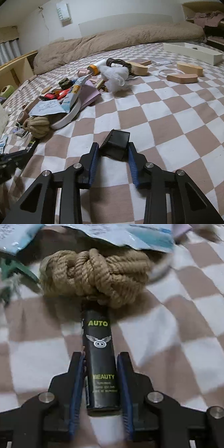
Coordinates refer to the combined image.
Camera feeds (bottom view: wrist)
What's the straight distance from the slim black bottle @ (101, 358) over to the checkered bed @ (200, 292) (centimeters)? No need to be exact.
11cm

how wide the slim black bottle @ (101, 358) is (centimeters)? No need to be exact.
2cm

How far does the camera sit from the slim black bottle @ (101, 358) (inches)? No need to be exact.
5in

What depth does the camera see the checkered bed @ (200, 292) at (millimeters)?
169mm

